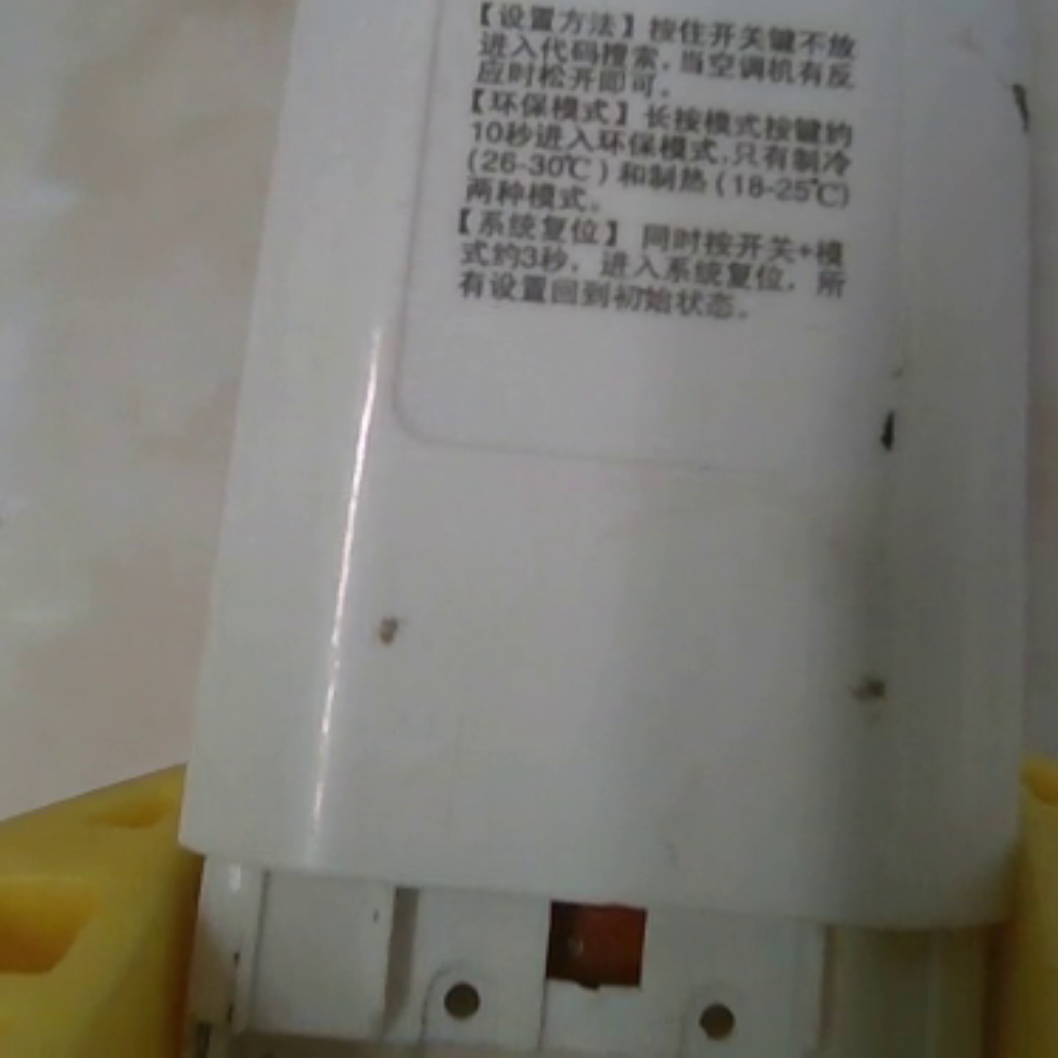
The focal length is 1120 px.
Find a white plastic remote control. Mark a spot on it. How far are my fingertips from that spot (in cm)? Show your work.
Where the fingertips would meet: at (542, 811), depth ≈ 9.3 cm
White plastic remote control: at (620, 550), depth ≈ 7.0 cm
Ahead = object depth - fingertip depth = 7.0 - 9.3 = -2.3 cm
Right of the fingertips ≈ 0.5 cm
Down from the fingertips ≈ -2.5 cm
Straight-line distance = √(ahead² + right² + down²) = √((-2.3)² + 0.5² + (-2.5)²) = 3.4 cm
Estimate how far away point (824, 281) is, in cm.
7.3
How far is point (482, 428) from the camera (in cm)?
7.1
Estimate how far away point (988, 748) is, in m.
0.069
